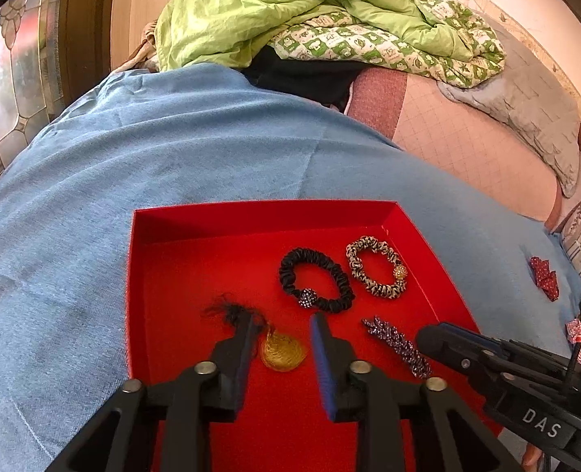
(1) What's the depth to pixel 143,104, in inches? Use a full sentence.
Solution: Pixel 143,104 lies at roughly 11.8 in from the camera.
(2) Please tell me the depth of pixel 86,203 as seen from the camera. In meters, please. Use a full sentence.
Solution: The camera sees pixel 86,203 at a depth of 0.176 m.
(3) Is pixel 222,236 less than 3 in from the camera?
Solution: No.
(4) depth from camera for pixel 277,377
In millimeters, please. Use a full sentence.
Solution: Seen from the camera, pixel 277,377 lies at a depth of 131 mm.
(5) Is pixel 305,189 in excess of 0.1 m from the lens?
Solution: Yes.
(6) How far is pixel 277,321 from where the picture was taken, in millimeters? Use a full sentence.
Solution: In this image, the depth of pixel 277,321 is roughly 156 mm.
